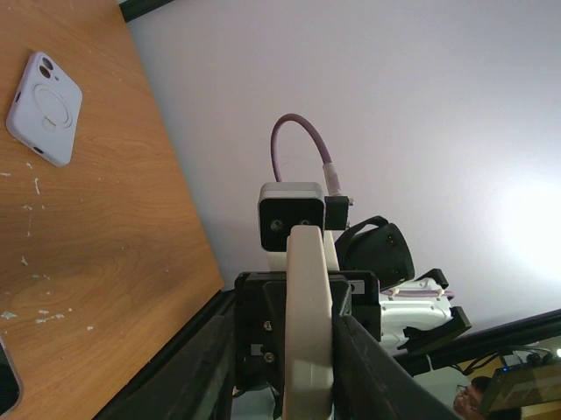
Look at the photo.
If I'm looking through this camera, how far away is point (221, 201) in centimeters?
Approximately 82.5 centimetres.

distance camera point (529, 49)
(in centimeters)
It's roughly 71.2 centimetres from the lens.

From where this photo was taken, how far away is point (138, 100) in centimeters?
Looks like 70.1 centimetres.

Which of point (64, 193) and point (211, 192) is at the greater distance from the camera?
Point (211, 192) is more distant.

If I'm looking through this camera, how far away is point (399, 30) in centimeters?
Maybe 75.2 centimetres.

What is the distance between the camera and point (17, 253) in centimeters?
Somewhere near 32.0 centimetres.

